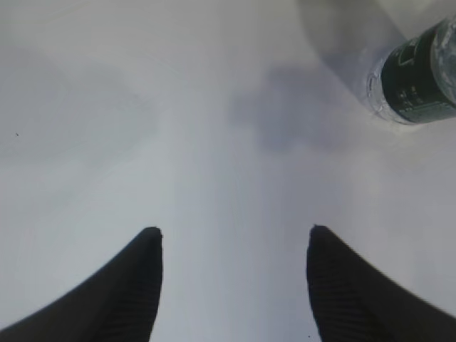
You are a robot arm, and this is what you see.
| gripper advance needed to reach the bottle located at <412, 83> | 11.4 centimeters |
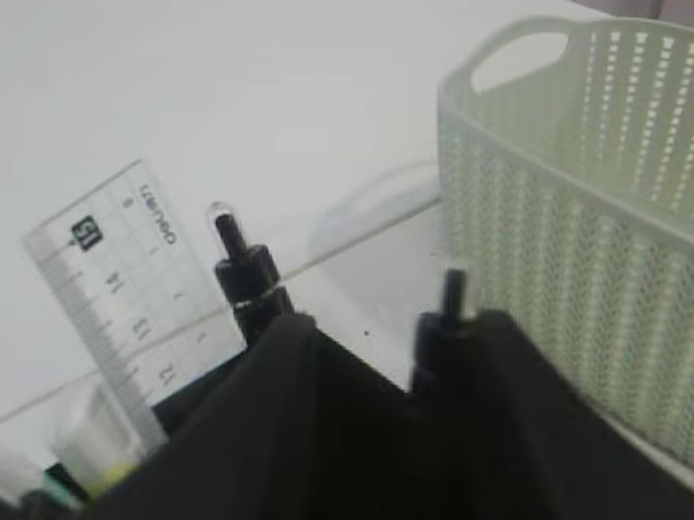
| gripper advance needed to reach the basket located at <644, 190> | 25.8 centimeters |
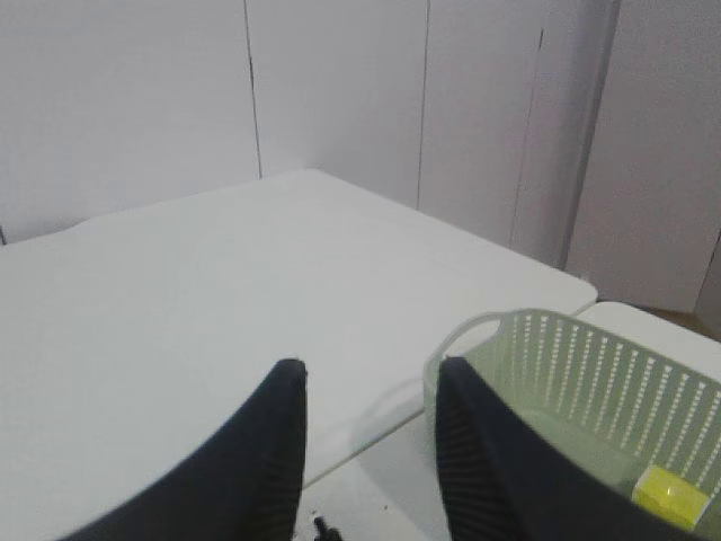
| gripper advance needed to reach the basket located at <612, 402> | 25.0 centimeters |
